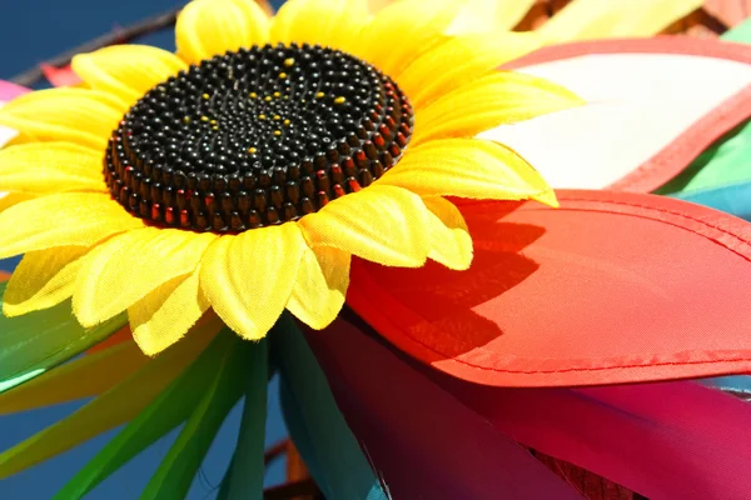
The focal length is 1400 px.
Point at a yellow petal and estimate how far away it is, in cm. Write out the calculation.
Location: (468, 171)
Edge pixels: (387, 171), (552, 190)
Size in the image = sqrt((552 - 387)^2 + (190 - 171)^2) = 166 px
Actual size: about 3.3 cm
Distance = focal length * actual size / size in the image = 1400 * 3.3 / 166 = 27.8 cm
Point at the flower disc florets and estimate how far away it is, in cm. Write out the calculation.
Location: (257, 139)
Edge pixels: (104, 171), (407, 104)
Size in the image = sqrt((407 - 104)^2 + (171 - 104)^2) = 310 px
Actual size: about 6.7 cm
Distance = focal length * actual size / size in the image = 1400 * 6.7 / 310 = 30.3 cm
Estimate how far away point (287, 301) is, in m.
0.265
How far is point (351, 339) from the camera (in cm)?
30.0
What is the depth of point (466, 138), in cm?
29.4
